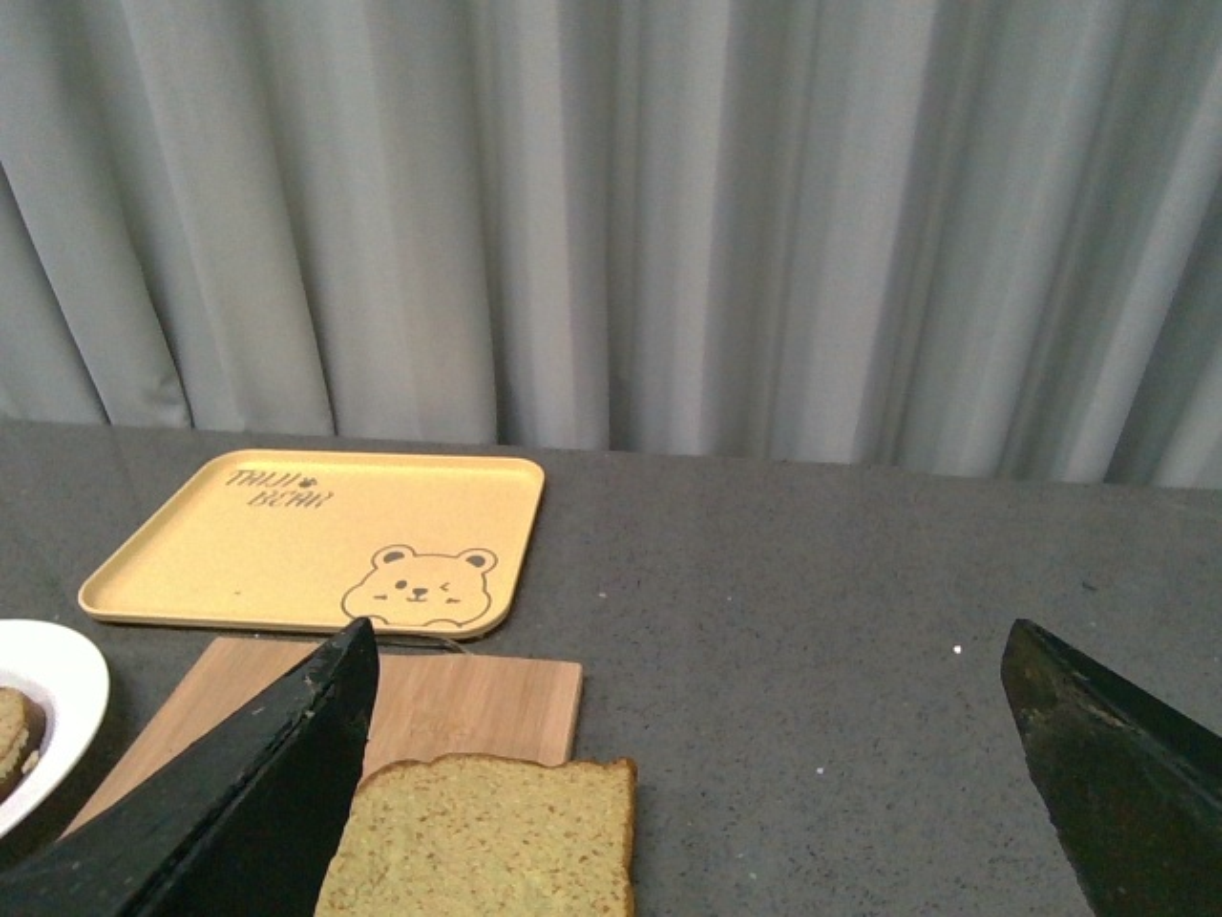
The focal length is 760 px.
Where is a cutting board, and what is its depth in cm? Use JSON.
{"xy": [493, 705], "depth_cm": 44.2}
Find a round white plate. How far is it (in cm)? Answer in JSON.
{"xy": [52, 663], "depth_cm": 45.2}
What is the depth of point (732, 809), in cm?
39.9
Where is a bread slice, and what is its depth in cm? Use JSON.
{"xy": [478, 835], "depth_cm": 35.5}
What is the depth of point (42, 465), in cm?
71.4
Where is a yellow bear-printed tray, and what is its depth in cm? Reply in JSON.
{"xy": [277, 539], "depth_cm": 60.9}
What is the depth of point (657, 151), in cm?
62.9
